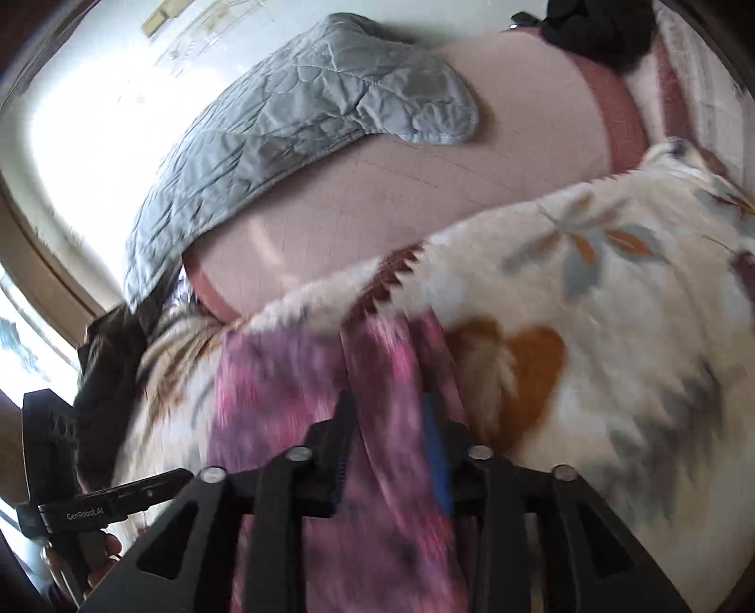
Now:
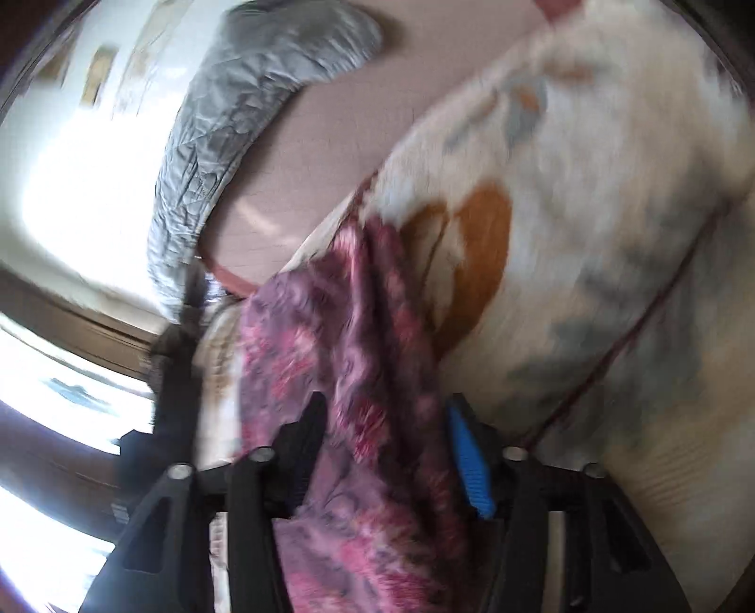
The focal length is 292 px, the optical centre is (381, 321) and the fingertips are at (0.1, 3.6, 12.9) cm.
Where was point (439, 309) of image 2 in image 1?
[484, 427]
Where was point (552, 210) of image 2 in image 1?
[598, 370]
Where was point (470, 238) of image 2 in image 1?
[522, 373]
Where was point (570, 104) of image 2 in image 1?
[624, 276]
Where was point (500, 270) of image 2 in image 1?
[544, 408]
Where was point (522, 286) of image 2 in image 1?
[563, 427]
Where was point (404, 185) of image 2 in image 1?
[451, 284]
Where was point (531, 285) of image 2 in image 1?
[570, 427]
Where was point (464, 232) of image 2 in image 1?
[516, 364]
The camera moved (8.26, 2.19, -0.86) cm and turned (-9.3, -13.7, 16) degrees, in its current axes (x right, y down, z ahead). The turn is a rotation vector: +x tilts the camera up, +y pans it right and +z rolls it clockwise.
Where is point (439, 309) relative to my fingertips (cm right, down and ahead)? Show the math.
In image 1: (484, 427)
Lens distortion: too large to triangulate
Depth ≈ 15.9 cm
Right of the camera = (x − centre x) × depth / focal length = (439 − 381) × 15.9 / 292 = 3.2 cm
Down from the camera = (y − centre y) × depth / focal length = (309 − 321) × 15.9 / 292 = -0.7 cm
From the fingertips = (right, down, depth) − fingertips = (3.2, -0.7, 15.9) − (0.1, 3.6, 12.9) = (3.1, -4.3, 3.0) cm
Between the fingers? no
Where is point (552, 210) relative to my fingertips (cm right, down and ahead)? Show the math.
In image 1: (598, 370)
Lens distortion: too large to triangulate
Depth ≈ 11.8 cm
Right of the camera ≈ 8.4 cm
Down from the camera ≈ -5.5 cm
From the fingertips = (right, down, depth) − fingertips = (8.4, -5.5, 11.8) − (0.1, 3.6, 12.9) = (8.3, -9.1, -1.1) cm
Between the fingers? no
